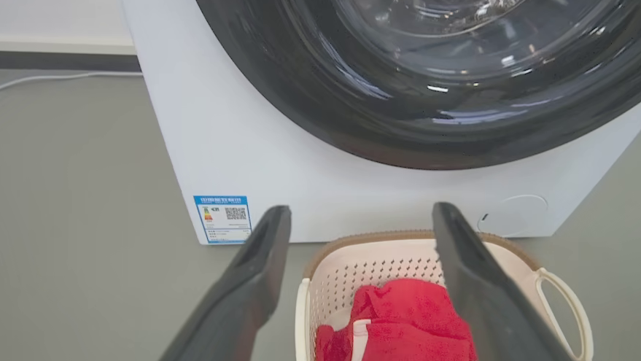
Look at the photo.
Nearer to camera: pixel <434, 270>, or pixel <86, 151>? Tell me briefly.
I'd say pixel <434, 270>.

How far is pixel <434, 270> located from pixel <157, 293>? Give it in cm. Tell me briefly.
Roughly 39.2 centimetres.

how far apart pixel <306, 184> and pixel <594, 27>
Give it in cm. Tell me briefly.
approx 36.4 centimetres

Can you tell me which is farther away, pixel <425, 40> or pixel <28, 348>? Tell me briefly.
Farther: pixel <28, 348>

How far is pixel <157, 293> from where the picture was taken? Give it in cm. Tell me briefly.
The depth is 54.4 centimetres.

Compute the depth of pixel <306, 184> in camera coordinates. Give it in cm. Tell me briefly.
47.6 centimetres from the camera.

Measure how far pixel <425, 40> and pixel <28, 348> are from each other. Give it in cm. Tell me briefly.
Roughly 61.4 centimetres.

